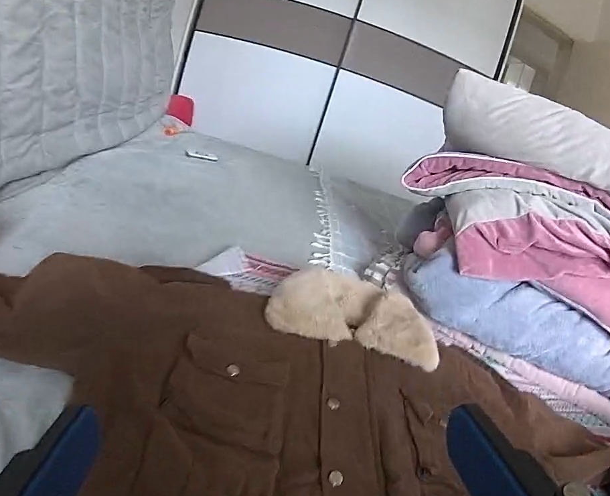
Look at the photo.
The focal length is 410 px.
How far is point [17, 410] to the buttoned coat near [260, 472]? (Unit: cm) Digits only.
23.7
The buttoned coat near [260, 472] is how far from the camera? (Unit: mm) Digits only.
320
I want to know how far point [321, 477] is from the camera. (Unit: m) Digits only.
0.337
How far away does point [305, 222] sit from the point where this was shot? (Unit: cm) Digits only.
100.0
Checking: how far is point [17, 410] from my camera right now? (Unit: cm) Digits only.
28.4
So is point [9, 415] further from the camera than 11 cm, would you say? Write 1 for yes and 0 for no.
1
